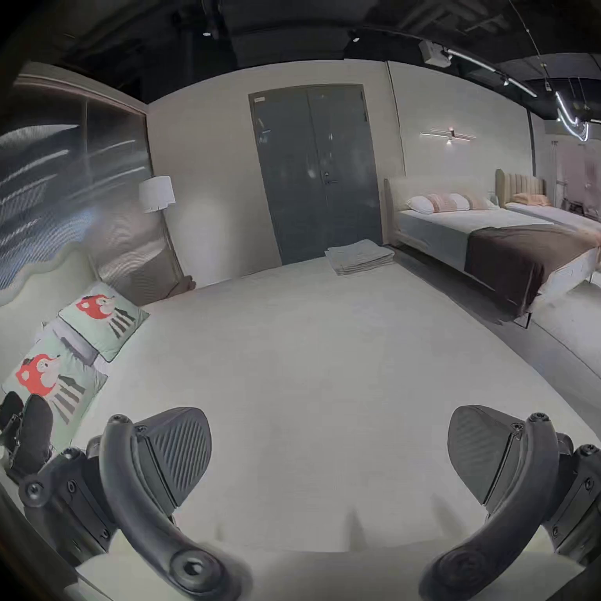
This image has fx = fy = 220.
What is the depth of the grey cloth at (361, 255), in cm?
114.3
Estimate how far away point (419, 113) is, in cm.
223.6
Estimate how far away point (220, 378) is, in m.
0.552
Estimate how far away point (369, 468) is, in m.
0.314
